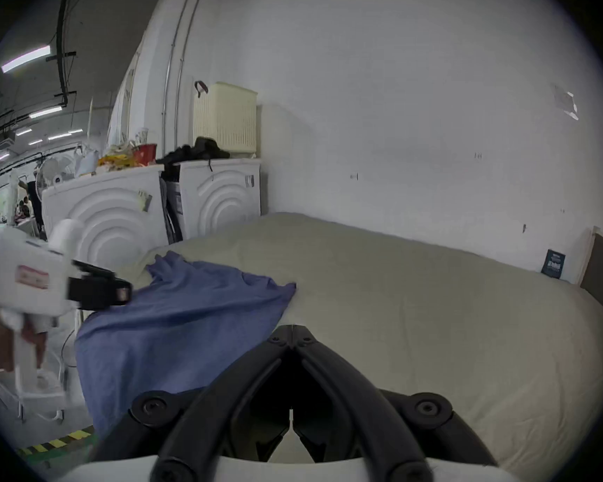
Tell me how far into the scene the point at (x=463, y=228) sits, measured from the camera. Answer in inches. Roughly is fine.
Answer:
30 in
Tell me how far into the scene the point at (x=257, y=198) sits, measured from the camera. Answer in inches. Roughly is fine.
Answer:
50 in
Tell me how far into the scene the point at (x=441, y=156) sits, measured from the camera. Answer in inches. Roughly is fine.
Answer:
29 in
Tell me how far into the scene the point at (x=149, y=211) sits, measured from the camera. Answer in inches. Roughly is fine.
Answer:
27 in
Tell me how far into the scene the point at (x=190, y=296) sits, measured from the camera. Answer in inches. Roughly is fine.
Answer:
16 in
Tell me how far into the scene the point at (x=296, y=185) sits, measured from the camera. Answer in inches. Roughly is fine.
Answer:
49 in
